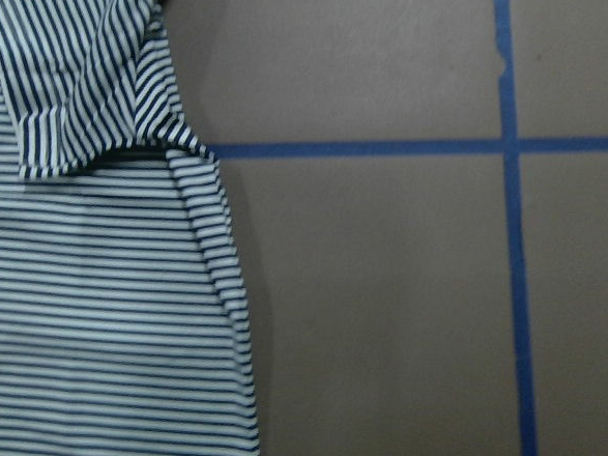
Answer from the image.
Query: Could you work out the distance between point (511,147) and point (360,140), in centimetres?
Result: approximately 9.2 centimetres
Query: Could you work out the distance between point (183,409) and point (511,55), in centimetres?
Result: approximately 29.2 centimetres
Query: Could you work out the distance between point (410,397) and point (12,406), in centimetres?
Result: approximately 23.0 centimetres
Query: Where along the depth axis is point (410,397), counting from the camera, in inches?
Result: approximately 11.0 inches
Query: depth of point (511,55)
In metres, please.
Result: approximately 0.300 metres
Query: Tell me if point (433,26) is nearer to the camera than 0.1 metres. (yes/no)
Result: no
